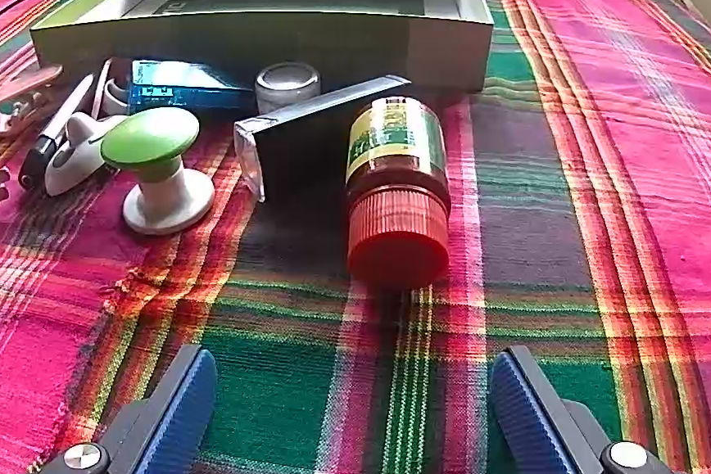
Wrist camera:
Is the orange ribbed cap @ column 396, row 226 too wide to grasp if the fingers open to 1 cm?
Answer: yes
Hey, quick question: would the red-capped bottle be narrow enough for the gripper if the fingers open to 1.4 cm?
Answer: no
